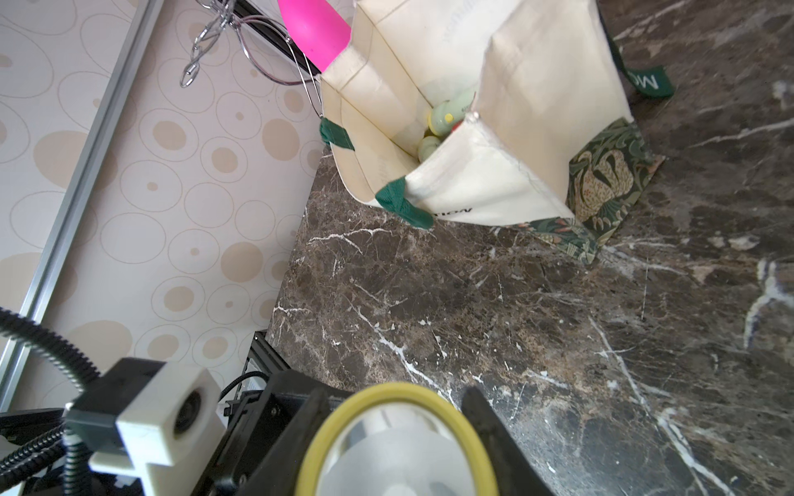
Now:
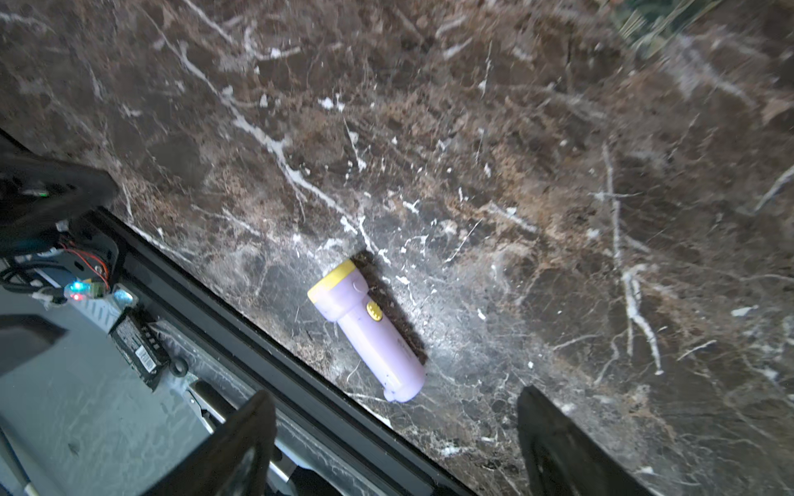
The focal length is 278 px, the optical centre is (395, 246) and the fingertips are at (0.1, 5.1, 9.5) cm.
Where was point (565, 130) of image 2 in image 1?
[559, 313]
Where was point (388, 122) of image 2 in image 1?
[455, 327]
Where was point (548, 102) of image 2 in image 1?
[541, 299]
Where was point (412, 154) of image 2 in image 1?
[471, 343]
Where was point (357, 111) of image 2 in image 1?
[438, 324]
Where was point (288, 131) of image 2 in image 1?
[404, 341]
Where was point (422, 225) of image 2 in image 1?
[487, 391]
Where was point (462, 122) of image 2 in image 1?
[495, 319]
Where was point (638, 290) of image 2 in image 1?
[681, 435]
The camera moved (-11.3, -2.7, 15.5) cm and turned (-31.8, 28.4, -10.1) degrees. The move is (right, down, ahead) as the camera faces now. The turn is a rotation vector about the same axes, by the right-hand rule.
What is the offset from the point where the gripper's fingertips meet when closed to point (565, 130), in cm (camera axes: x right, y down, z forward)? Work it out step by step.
In image 1: (559, 313)
Lens distortion: small
Without the rotation = (559, 313) rotated by (31.8, -28.4, 10.1) degrees = (405, 167)
Shift in x = 405 - 565 = -160 px
Pixels from centre = 405 - 395 = 10 px
Depth = (focal length · move right - pixels from centre · move ahead) / shift = (278 · (-11.3) - 10 · 15.5) / (-160) = (-3141.4 - 155) / (-160) = -3296.4 / (-160) = 20.6 cm
Right of the camera ≈ 12.6 cm
Down from the camera ≈ -8.0 cm
From the fingertips = (right, down, depth) - fingertips = (12.6, -8.0, 20.6) - (0.1, 5.1, 9.5) = (12.5, -13.1, 11.1) cm
Between the fingers? no
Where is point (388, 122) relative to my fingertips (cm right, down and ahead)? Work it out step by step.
In image 1: (455, 327)
Lens distortion: small
Without the rotation = (455, 327) rotated by (31.8, -28.4, 10.1) degrees = (310, 163)
Shift in x = 310 - 388 = -78 px
Pixels from centre = 310 - 395 = -85 px
Depth = (focal length · move right - pixels from centre · move ahead) / shift = (278 · (-11.3) - (-85) · 15.5) / (-78) = (-3141.4 - (-1317.5)) / (-78) = -1823.9 / (-78) = 23.4 cm
Right of the camera ≈ -0.5 cm
Down from the camera ≈ -9.6 cm
From the fingertips = (right, down, depth) - fingertips = (-0.5, -9.6, 23.4) - (0.1, 5.1, 9.5) = (-0.6, -14.7, 13.9) cm
Between the fingers? no
